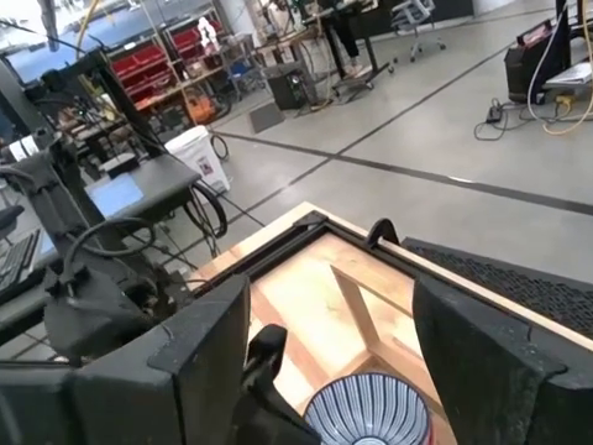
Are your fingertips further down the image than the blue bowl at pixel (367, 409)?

No.

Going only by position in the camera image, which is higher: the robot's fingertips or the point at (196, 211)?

In the camera image, the point at (196, 211) appears higher than the robot's fingertips.

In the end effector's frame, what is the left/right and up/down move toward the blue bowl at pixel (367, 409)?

Roughly 63 mm right and 271 mm down.

